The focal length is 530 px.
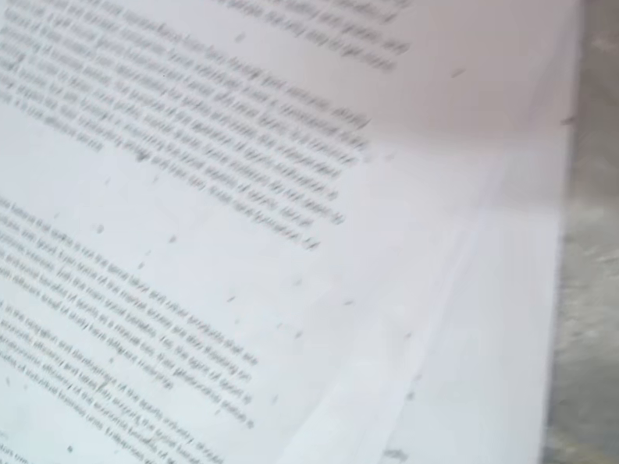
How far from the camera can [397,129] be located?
157 millimetres

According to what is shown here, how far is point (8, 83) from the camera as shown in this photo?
0.193m

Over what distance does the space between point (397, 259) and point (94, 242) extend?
4.42 inches

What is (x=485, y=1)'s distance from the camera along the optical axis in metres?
0.146

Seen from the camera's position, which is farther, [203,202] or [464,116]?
[203,202]

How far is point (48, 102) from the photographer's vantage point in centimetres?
18.9

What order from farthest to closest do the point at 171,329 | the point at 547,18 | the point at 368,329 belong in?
the point at 171,329
the point at 368,329
the point at 547,18

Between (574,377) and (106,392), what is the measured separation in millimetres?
162

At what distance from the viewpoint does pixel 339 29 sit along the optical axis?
0.515 ft

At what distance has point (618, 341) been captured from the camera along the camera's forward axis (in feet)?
0.493

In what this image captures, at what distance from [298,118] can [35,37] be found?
107mm

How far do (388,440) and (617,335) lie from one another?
0.072m

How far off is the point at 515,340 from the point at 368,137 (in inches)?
2.75

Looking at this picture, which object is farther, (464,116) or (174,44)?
(174,44)

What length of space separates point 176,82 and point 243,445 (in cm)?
12.1

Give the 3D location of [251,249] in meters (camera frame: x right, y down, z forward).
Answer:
(-0.020, 0.005, 0.175)

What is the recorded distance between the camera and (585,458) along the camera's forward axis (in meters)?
0.157

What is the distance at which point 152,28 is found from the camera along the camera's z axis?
0.568ft

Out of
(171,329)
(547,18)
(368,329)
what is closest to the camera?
(547,18)

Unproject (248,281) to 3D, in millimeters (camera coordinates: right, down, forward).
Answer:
(-22, 15, 177)

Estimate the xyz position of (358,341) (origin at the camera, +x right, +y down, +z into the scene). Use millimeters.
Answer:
(15, 32, 170)

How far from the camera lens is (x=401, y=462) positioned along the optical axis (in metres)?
0.173

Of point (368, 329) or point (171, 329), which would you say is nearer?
point (368, 329)
